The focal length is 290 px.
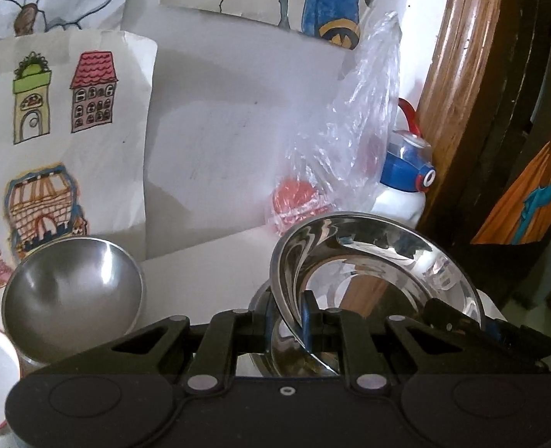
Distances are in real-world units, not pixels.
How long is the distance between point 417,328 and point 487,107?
44.6 centimetres

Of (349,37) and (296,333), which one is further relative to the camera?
(349,37)

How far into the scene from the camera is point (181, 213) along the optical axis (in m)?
0.295

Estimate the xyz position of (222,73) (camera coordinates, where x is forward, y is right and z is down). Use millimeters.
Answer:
(235, -50, -138)

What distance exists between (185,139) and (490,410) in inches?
10.89

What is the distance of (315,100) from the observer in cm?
32.4

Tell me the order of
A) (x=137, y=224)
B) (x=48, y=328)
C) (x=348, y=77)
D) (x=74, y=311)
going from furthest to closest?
(x=137, y=224)
(x=348, y=77)
(x=74, y=311)
(x=48, y=328)

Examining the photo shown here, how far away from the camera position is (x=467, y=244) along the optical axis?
24.83 inches

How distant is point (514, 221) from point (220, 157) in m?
0.844

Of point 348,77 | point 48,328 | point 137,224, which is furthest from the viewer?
point 137,224

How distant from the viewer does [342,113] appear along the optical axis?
0.248 m

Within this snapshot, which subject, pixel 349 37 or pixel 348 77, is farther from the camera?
pixel 349 37

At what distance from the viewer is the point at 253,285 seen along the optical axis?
0.288 m

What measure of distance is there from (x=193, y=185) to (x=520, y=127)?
0.665 meters

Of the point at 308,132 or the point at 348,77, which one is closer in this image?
the point at 348,77

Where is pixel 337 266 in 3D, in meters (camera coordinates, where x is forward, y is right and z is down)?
(0.224, 0.049, 0.034)

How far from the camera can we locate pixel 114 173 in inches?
8.78

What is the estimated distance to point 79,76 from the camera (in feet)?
0.515

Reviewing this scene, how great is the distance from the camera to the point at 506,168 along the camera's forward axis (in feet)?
1.638

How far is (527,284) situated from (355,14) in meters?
1.551

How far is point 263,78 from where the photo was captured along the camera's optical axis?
26.6 centimetres

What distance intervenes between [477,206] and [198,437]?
694 mm

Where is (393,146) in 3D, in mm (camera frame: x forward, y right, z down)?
(306, 135, -90)
